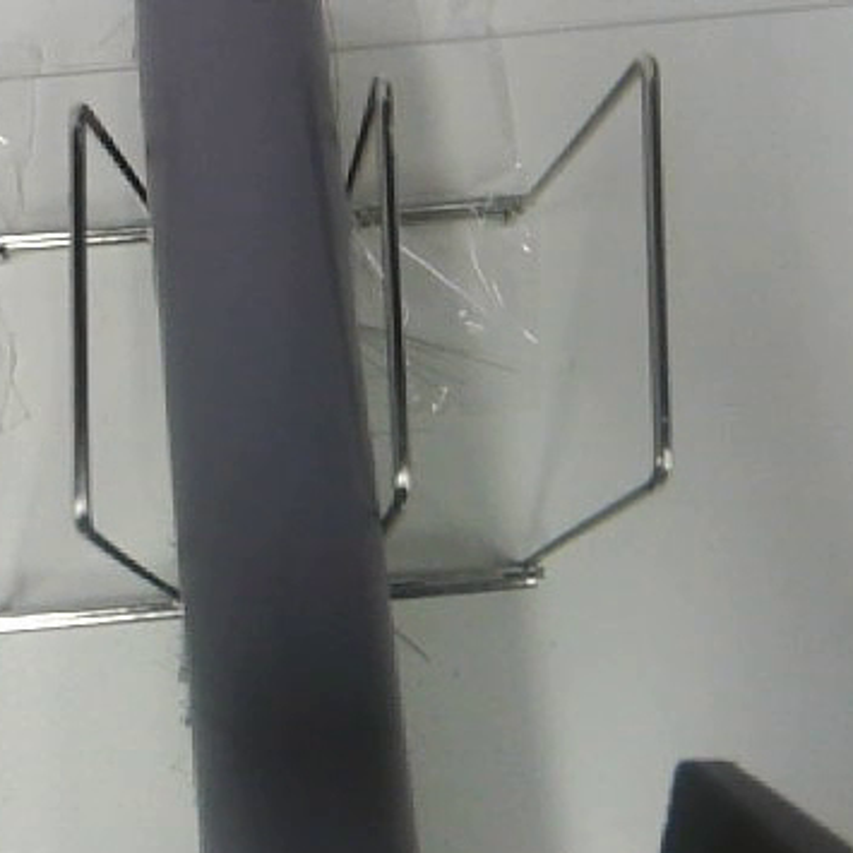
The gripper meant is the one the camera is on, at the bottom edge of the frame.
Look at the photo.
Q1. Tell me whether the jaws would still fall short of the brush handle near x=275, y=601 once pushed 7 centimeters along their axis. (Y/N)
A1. N

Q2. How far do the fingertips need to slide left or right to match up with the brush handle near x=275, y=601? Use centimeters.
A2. About 0.4 centimeters to the left.

